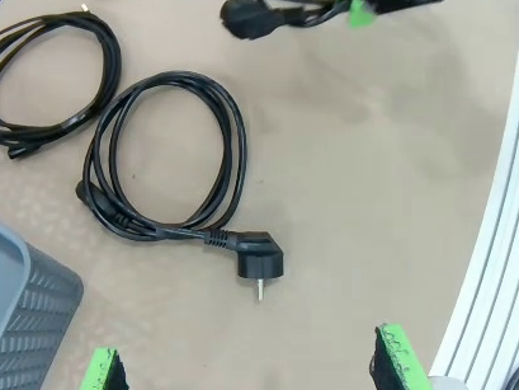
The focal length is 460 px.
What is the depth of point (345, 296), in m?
0.382
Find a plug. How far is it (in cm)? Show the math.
Location: (259, 257)
Edge pixels: (237, 264), (269, 234)
Size in the image = √((269 − 237)² + (264 − 234)²) = 44 px
Real size ≈ 3.5 cm
Distance from the camera = focal length × real size ÷ size in the image = 460 × 3.5 ÷ 44 = 36.6 cm
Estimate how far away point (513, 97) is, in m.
0.592
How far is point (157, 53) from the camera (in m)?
0.446
